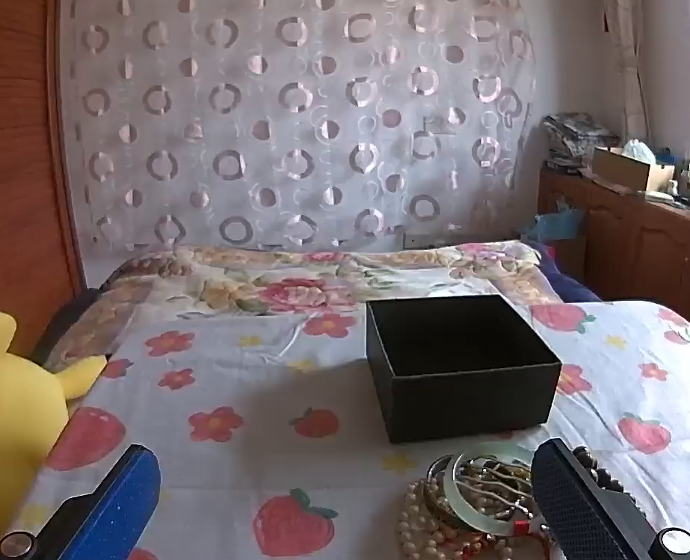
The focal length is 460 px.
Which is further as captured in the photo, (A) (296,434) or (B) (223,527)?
(A) (296,434)

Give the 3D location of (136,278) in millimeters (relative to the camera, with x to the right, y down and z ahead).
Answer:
(-627, -14, 1287)

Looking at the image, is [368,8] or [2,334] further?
[368,8]

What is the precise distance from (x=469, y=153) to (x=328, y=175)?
70.8 cm

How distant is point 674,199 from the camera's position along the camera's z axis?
4.990 ft

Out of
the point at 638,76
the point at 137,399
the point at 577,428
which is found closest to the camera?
the point at 577,428

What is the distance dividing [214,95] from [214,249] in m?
0.890

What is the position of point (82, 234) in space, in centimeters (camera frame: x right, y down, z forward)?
(-133.5, -25.7, 207.1)

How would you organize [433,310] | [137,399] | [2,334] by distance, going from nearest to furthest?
[137,399], [433,310], [2,334]

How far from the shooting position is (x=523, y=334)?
1.180 feet

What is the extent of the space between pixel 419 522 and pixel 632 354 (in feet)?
1.050

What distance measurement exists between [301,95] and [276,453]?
6.521 ft

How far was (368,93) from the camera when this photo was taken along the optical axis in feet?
6.740

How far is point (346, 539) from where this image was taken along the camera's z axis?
233 mm

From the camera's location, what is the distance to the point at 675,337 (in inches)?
17.29

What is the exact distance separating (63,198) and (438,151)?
5.530 feet

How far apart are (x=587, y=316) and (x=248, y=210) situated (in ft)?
6.167

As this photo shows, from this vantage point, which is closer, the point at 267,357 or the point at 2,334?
the point at 267,357

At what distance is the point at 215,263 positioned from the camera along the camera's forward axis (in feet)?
4.648

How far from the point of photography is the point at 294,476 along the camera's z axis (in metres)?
0.282

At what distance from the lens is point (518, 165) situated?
2.245 meters

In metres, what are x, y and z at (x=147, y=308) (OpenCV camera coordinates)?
(-0.494, 0.066, 1.076)

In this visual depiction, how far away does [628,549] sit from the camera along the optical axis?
0.058 metres
